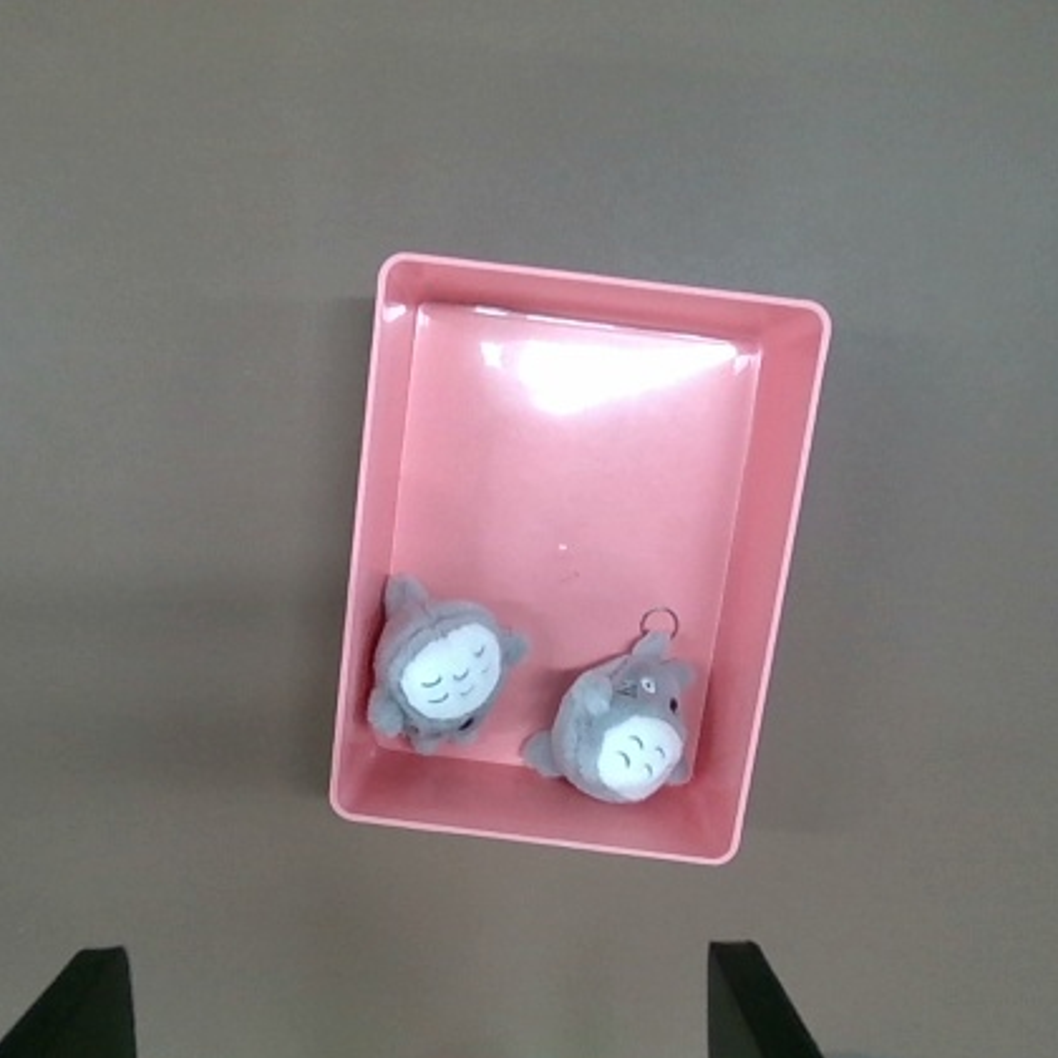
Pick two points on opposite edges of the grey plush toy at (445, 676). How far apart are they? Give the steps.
Physical size ~ 8.0 cm
Opposite edges: (377, 649), (496, 697)
Size in pixels = sqrt((496 - 377)**2 + (697 - 649)**2) = 128 px
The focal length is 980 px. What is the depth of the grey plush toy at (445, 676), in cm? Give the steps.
Distance = focal length * physical size / size in pixels = 980 * 8.0 / 128 = 61.2 cm
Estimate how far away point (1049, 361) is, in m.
0.601
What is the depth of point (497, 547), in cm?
64.2
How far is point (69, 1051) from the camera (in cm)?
12.6
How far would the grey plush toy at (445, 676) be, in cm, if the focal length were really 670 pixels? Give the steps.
Distance = focal length * physical size / size in pixels = 670 * 8.0 / 128 = 41.9 cm
